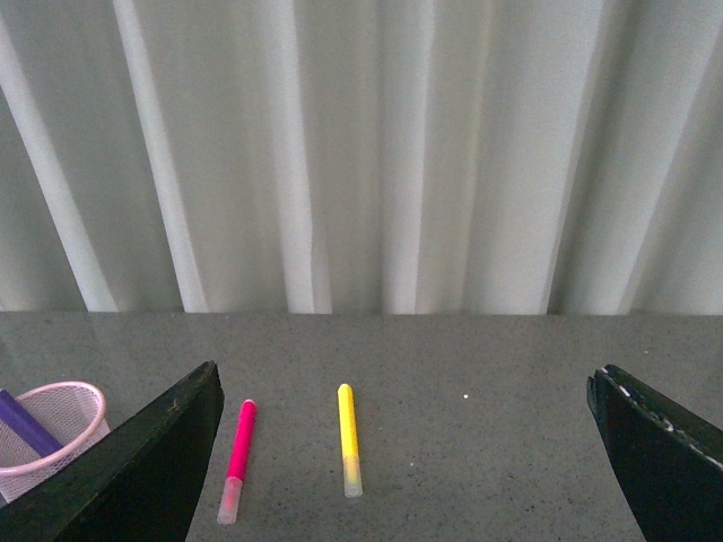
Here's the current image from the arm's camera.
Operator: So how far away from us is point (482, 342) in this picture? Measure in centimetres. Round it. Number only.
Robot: 59
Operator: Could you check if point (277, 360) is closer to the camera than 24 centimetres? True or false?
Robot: false
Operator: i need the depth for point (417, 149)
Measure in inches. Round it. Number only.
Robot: 21
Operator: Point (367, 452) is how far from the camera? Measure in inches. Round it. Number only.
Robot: 17
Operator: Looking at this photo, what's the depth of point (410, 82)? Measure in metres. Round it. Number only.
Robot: 0.50
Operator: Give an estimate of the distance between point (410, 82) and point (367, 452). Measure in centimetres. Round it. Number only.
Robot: 39
